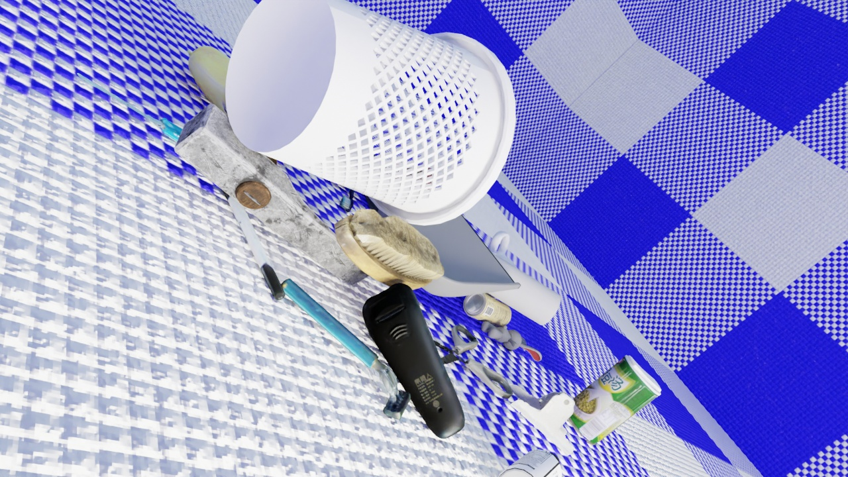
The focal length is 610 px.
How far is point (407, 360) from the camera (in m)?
0.523
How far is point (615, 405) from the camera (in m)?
0.814
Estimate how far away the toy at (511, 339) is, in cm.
86.8
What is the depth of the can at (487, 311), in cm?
87.2
